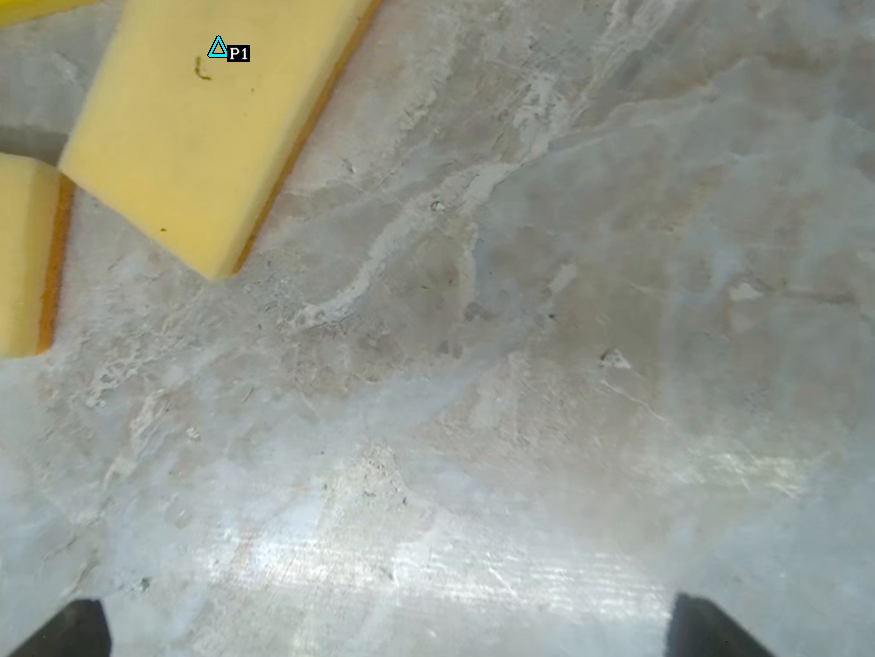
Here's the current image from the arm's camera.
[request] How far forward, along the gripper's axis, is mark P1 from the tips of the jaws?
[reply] 14.3cm
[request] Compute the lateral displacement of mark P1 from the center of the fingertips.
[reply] left: 5.2cm
